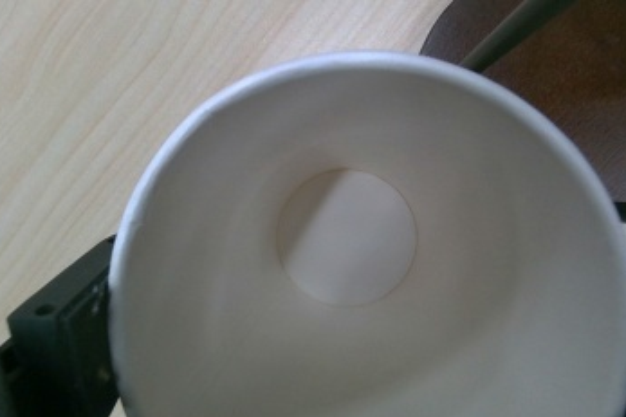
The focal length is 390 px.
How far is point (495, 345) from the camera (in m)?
0.087
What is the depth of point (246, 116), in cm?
7.0
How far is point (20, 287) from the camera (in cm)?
18.6
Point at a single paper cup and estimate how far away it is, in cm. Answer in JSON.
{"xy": [367, 271], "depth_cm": 16.7}
